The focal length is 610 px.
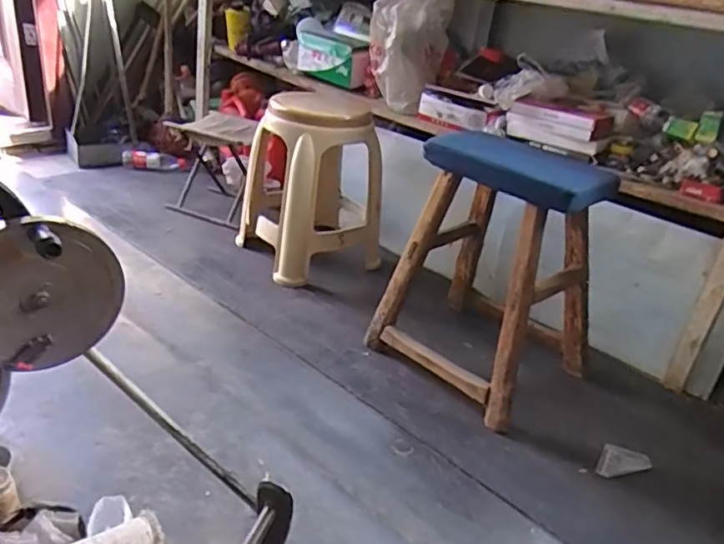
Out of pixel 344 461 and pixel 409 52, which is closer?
pixel 344 461

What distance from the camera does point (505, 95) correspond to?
1.37m

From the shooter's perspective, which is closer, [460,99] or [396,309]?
[396,309]

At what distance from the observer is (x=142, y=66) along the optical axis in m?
2.04

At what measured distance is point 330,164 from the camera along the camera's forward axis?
1513 mm

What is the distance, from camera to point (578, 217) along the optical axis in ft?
3.56

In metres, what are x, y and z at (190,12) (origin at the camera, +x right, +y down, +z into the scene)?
(-0.618, -0.934, 2.188)

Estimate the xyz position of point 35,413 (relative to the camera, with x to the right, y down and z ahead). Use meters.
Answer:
(-0.525, 0.227, 0.975)

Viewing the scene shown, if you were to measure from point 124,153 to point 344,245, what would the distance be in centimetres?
87.9

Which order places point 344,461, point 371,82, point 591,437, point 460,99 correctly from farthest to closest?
point 371,82, point 460,99, point 591,437, point 344,461

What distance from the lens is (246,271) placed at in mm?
1481

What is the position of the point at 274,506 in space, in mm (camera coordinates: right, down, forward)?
(-110, 297, 767)

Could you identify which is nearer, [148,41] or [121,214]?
[121,214]

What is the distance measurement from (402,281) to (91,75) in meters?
1.46

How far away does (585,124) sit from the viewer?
126.8 cm

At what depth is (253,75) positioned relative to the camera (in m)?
1.99

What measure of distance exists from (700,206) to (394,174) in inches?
29.16

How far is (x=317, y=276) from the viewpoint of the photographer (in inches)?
56.77

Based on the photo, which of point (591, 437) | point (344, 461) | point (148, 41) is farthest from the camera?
point (148, 41)

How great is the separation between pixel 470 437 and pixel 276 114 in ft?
2.80

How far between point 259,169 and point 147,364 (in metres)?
0.57

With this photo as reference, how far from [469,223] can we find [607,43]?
20.32 inches

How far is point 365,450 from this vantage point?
3.407ft
